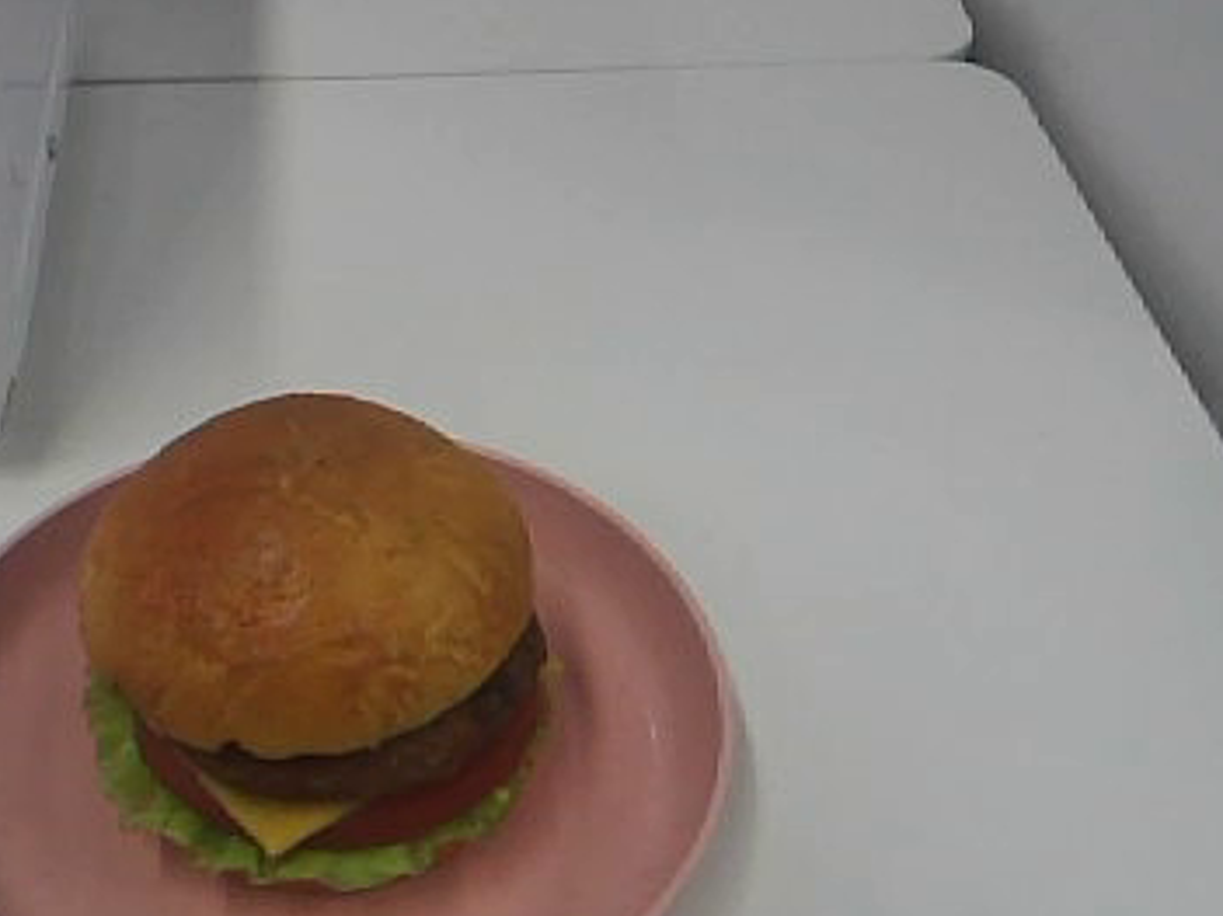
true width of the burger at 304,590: 4.2 in.
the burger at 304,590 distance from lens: 14.4 in.
